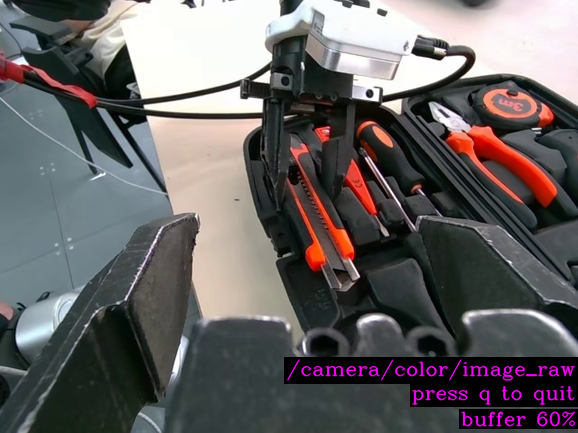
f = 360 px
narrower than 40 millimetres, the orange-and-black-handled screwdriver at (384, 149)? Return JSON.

{"estimate": true}

